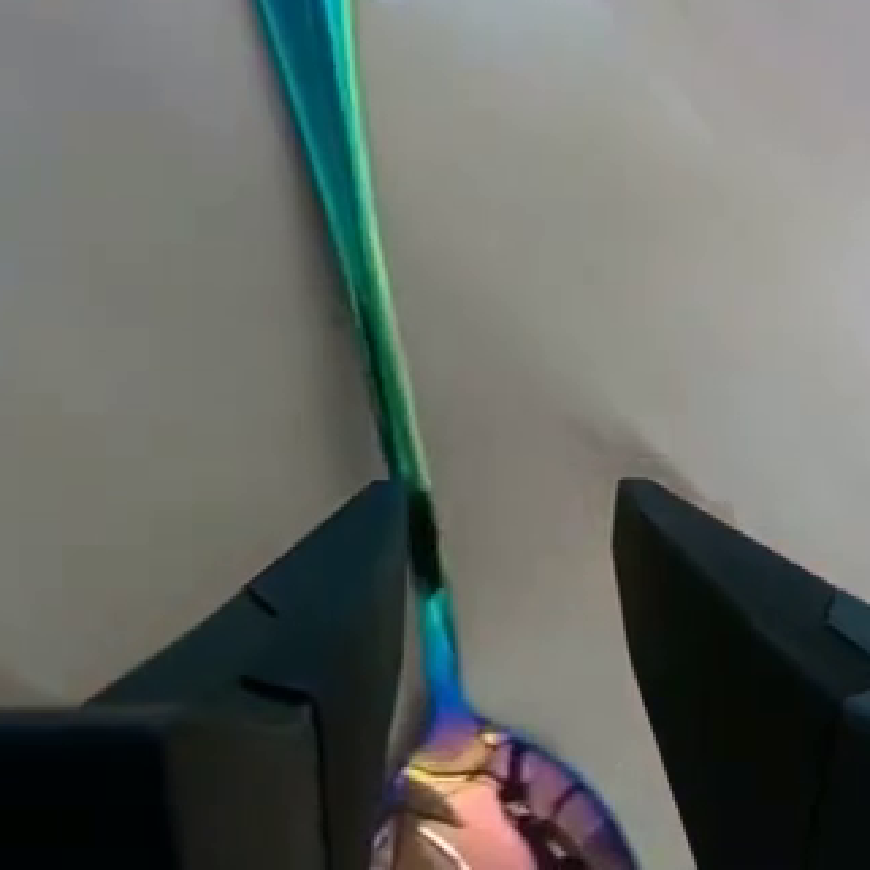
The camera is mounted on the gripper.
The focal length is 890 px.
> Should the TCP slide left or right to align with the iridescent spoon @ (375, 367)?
left
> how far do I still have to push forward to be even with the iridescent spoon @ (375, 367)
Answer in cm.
2.0
